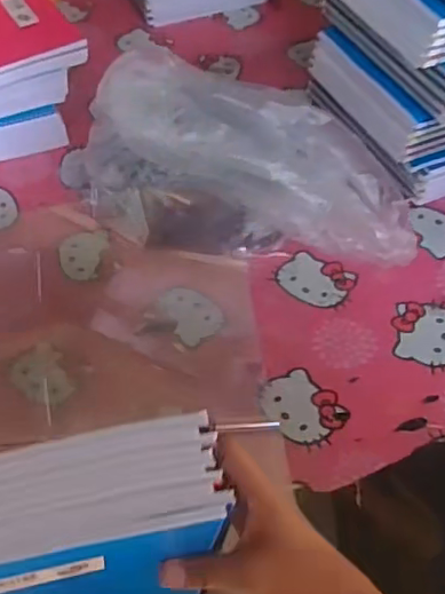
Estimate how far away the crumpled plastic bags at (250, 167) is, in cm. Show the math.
Endpoints: (90, 128), (417, 239)
Real size ≈ 37.8 cm
Size in the image = √((417 - 90)² + (239 - 128)²) = 345 px
Focal length ≈ 660 px
Depth = focal length · real size / size in the image = 660 · 37.8 / 345 = 72.3 cm
